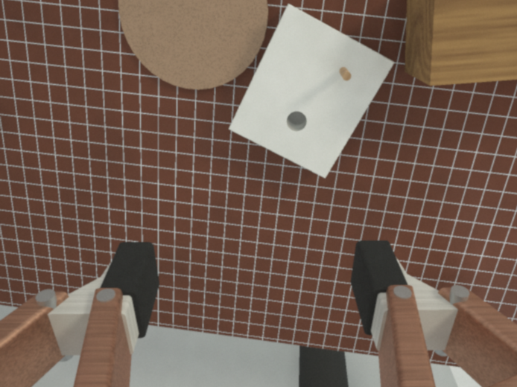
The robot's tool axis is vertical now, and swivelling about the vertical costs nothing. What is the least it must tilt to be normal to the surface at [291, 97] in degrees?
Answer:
0
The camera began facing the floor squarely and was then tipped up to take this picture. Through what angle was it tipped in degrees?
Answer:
23
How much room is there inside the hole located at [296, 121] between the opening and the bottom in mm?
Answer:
19
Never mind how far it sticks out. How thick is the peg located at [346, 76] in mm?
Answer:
5
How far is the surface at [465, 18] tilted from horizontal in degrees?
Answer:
0
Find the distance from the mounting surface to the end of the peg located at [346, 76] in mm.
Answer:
26
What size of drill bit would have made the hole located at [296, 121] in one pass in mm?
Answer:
13
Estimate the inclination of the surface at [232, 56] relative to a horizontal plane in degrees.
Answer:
0
